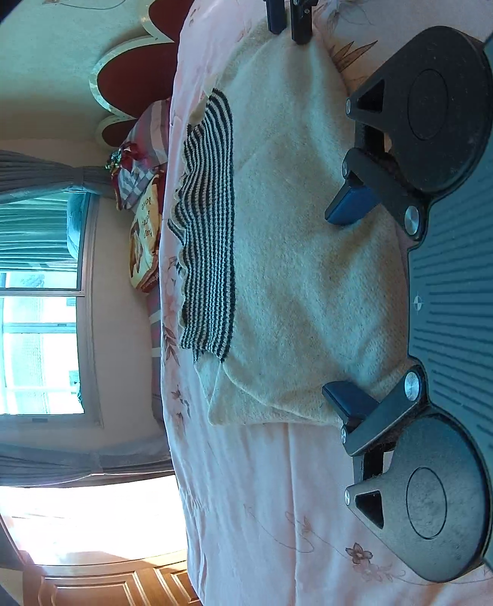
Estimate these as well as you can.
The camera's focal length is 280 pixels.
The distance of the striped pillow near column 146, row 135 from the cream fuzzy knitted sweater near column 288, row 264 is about 4.8 feet.
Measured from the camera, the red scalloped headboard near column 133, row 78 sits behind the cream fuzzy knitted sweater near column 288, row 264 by 3.2 feet.
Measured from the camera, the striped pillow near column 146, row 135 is 4.0 feet away.
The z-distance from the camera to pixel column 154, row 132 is 4.0 feet.
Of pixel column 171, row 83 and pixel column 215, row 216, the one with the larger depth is pixel column 171, row 83.
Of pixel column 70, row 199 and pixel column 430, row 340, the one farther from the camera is pixel column 70, row 199.
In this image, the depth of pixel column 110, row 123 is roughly 4.9 feet.
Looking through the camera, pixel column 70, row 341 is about 5.3 feet away.
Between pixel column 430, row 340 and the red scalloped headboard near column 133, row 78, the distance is 6.3 feet.
